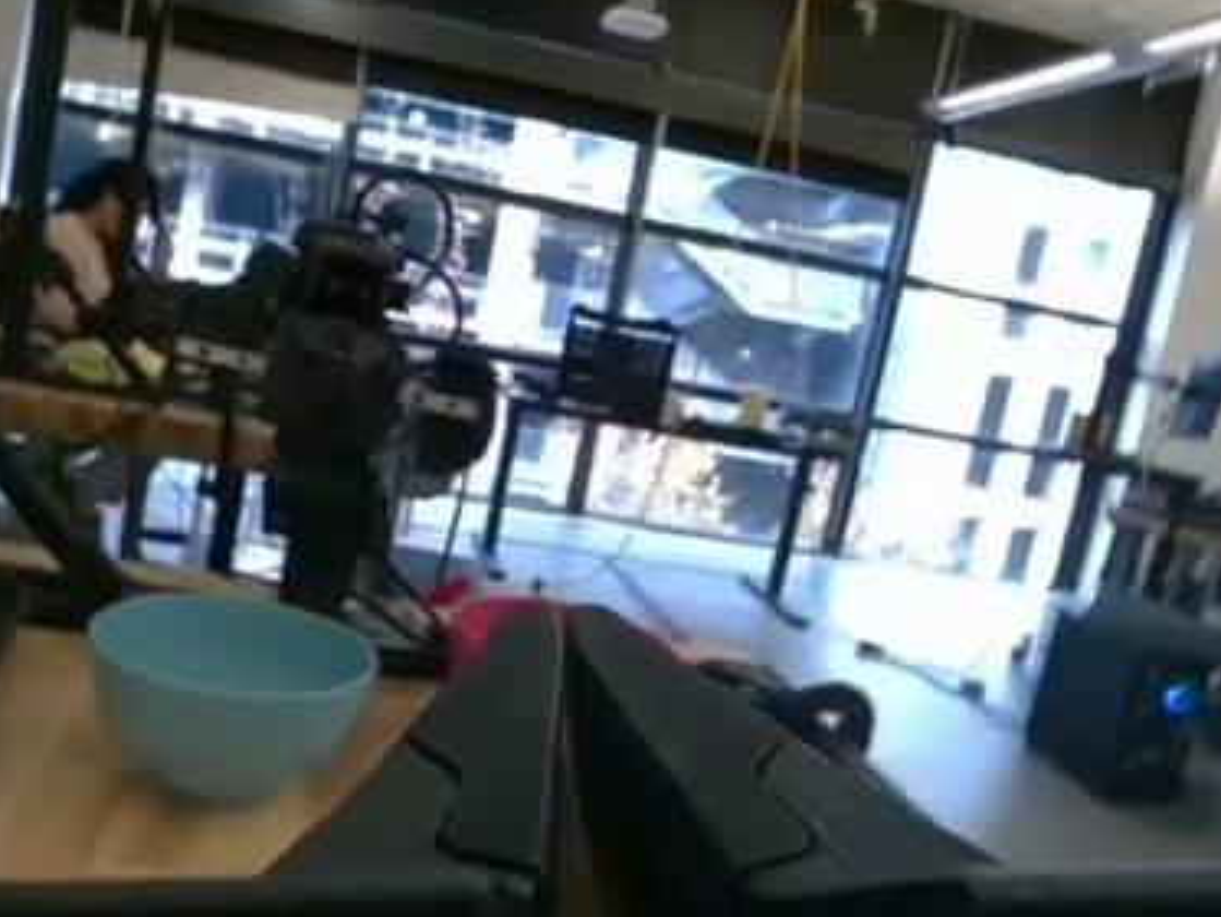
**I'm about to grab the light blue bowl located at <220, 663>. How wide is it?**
About 12.6 cm.

